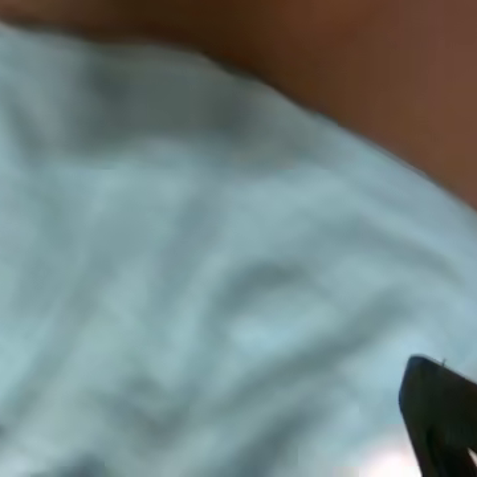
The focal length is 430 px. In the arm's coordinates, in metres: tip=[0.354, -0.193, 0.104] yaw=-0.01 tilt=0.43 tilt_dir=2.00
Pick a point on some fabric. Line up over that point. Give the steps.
Fabric: at (187, 266)
Spot straight below the gripper: (232, 300)
Offset right in the picture: about -0.022 m
Offset up in the picture: about 0.016 m
Picture right, in the arm's axes = (cos(yaw), sin(yaw)) = (cos(-0.01), sin(-0.01)) = (1.000, -0.010)
Picture up, in the arm's axes = (-sin(yaw), cos(yaw)) = (0.010, 1.000)
Move = offset right * picture right + offset up * picture up = -0.022 * (1.000, -0.010) + 0.016 * (0.010, 1.000) = (-0.022, 0.016) m
New position = tip + move = (0.354, -0.193) + (-0.022, 0.016) = (0.332, -0.177) m
Length of the move = sqrt((-0.022)^2 + 0.016^2) = 0.027 m
Lined up before the move (within 0.02 m)? 0.027 >= 0.02, so no
